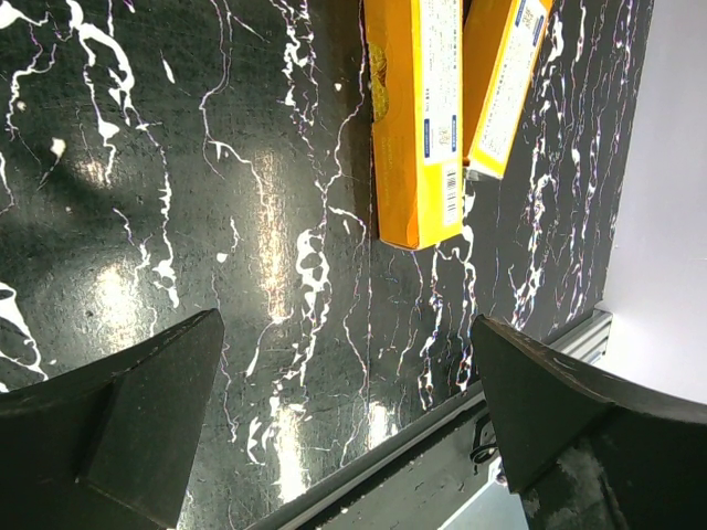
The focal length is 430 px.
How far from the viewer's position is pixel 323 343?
1.003ft

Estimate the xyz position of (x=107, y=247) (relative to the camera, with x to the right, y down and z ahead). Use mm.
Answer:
(-116, -10, 200)

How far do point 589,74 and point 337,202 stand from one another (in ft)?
1.262

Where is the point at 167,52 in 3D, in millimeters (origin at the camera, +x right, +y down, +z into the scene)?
(-87, -101, 198)

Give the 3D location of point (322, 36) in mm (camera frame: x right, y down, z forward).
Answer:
(-19, -136, 250)

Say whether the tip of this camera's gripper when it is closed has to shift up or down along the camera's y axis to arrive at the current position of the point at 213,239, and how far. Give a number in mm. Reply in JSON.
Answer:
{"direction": "up", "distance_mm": 36}

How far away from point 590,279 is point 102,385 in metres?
0.682

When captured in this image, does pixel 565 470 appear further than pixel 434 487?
No

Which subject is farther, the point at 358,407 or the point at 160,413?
the point at 358,407

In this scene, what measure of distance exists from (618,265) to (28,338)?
0.784 meters

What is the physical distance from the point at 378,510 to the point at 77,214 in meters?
0.355

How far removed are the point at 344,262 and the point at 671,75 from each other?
598 millimetres

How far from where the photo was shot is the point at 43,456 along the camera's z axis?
63mm

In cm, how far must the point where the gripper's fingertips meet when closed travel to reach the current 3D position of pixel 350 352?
18.2

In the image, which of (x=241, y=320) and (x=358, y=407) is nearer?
(x=241, y=320)

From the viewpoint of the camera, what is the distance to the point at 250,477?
28.9 centimetres

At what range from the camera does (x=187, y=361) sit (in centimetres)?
11.7

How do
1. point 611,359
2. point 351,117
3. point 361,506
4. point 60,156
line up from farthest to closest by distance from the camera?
point 611,359, point 361,506, point 351,117, point 60,156

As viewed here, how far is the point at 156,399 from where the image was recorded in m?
0.098

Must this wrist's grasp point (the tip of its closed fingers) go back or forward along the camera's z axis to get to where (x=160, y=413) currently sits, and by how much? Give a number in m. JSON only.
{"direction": "back", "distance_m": 0.048}

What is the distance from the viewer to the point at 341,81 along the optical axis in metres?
0.265

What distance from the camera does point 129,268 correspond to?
20.9cm

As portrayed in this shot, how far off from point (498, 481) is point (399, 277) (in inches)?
15.29

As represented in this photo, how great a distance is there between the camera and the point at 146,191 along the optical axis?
0.676ft

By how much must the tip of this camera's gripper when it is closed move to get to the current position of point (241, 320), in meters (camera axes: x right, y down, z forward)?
(-0.066, 0.012, 0.108)

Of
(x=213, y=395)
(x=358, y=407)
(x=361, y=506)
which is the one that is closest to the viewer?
(x=213, y=395)

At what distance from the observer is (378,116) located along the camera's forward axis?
282 millimetres
